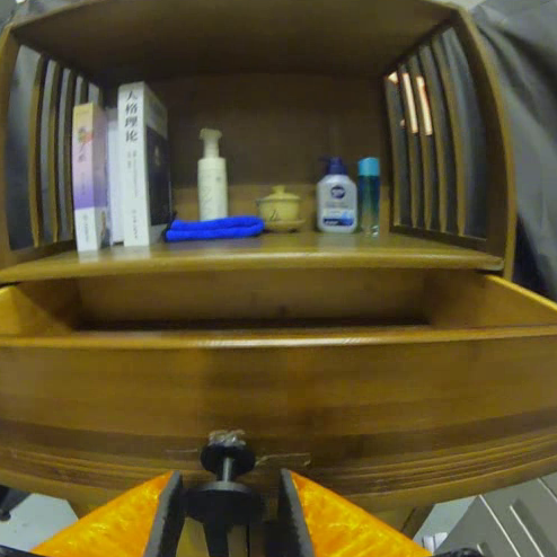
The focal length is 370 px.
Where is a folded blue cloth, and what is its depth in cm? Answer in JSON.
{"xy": [212, 230], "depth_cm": 47.1}
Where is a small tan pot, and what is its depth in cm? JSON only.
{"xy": [282, 210], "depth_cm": 51.7}
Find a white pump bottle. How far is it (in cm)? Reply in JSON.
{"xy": [212, 177], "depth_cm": 49.9}
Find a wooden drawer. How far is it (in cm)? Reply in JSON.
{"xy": [257, 386], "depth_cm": 15.1}
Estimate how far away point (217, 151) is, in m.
0.501
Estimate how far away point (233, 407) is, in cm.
15.6
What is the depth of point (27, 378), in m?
0.158
